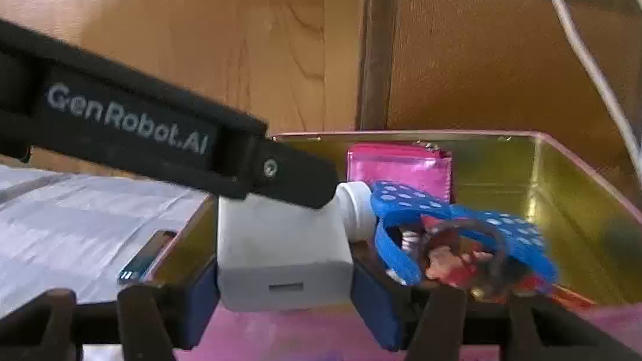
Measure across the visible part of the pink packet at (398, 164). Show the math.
True size ~ 9.9 cm
Edge pixels: (347, 154), (452, 176)
Apparent size = sqrt((452 - 347)**2 + (176 - 154)**2) = 107 px
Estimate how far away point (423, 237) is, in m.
0.280
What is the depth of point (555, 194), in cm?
37.8
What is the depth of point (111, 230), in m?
0.408
